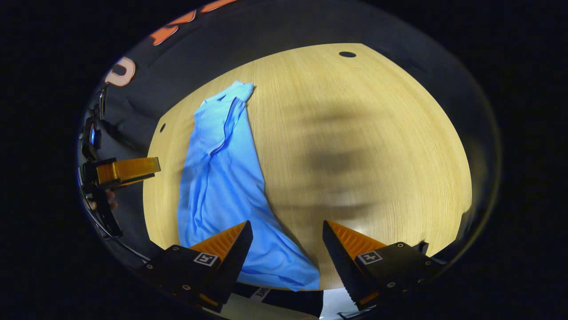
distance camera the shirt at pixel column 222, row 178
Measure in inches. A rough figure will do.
10
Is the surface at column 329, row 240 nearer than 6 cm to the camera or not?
no
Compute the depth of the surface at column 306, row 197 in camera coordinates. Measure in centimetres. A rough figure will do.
20
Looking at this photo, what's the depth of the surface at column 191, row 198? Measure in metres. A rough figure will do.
0.24
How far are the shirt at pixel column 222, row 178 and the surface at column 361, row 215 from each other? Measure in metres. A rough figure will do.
0.24
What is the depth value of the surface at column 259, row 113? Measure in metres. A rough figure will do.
0.28
